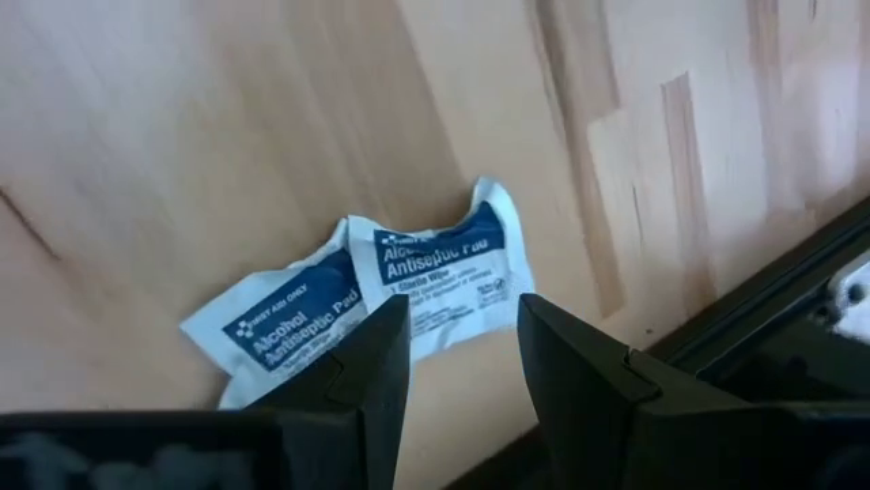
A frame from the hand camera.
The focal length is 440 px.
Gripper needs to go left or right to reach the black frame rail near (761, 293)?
Right
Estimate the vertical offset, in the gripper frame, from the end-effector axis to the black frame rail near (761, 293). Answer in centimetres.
Down by 2.8 centimetres
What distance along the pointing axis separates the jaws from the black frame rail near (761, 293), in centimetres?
6.6 centimetres
